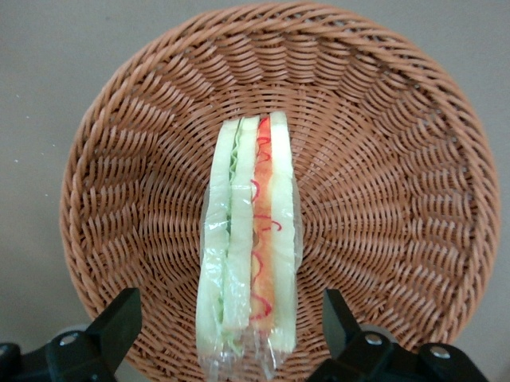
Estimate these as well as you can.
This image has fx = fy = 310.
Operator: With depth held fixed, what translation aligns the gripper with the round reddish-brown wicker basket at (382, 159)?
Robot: 109 mm right and 67 mm up to line up with the round reddish-brown wicker basket at (382, 159).
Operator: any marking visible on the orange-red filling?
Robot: Yes, a squiggly red line runs along it.
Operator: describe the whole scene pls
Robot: A wrist camera looks down at a round brown woven basket on a plain grey surface. A sandwich in clear plastic wrap lies in it, with pale bread and green and orange-red fillings showing. Two black gripper fingers poke in at the bottom corners.
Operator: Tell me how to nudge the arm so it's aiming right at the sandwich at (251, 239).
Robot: That's 9 mm right and 31 mm up.
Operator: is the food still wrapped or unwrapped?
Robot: still wrapped
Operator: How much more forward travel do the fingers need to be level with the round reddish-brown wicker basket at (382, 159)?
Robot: 85 mm forward.
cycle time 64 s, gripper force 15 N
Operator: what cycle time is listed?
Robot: The cycle time is 64 s.
